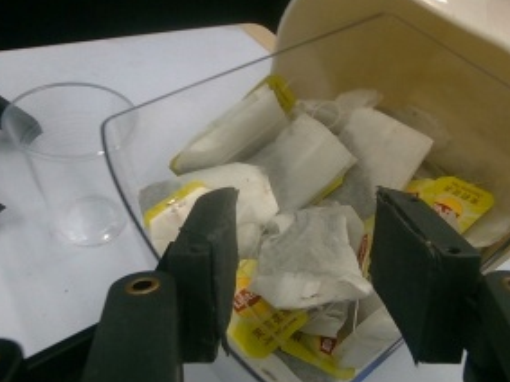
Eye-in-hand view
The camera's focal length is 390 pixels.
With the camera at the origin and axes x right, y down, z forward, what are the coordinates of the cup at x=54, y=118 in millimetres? (-134, -45, 244)
